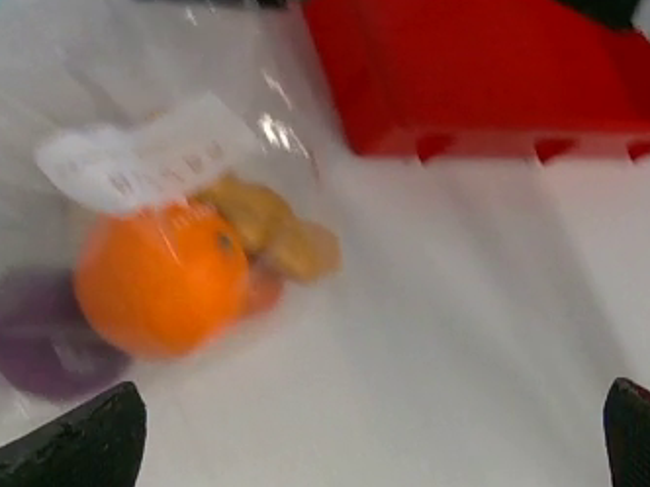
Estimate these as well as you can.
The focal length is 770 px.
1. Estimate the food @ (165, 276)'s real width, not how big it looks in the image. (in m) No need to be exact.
0.08 m
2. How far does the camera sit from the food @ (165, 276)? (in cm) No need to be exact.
32 cm
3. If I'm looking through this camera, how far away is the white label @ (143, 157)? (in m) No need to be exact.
0.32 m
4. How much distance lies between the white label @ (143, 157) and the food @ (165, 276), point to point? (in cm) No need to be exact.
5 cm
